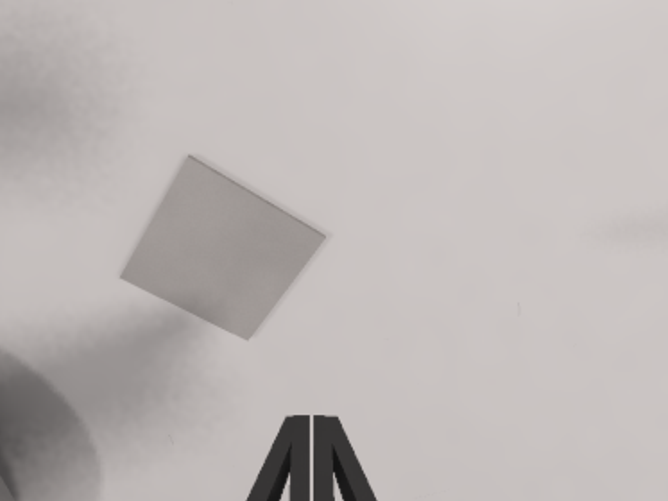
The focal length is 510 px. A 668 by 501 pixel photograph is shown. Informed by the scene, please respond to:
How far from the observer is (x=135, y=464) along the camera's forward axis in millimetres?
224

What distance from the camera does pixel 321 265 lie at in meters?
0.183

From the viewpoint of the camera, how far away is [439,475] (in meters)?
0.240

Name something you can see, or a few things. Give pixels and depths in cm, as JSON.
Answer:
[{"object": "tile", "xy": [221, 251], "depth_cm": 17.4}]

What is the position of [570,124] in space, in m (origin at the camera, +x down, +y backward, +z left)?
(-0.039, -0.166, -0.073)

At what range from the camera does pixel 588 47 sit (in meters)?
0.156

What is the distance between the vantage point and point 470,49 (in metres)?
0.153

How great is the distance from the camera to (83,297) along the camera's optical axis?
0.181 metres

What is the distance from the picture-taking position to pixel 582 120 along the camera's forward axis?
0.166 metres

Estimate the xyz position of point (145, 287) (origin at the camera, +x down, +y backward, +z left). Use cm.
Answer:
(1.3, -17.8, 6.8)

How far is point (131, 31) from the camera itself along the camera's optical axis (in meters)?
0.143
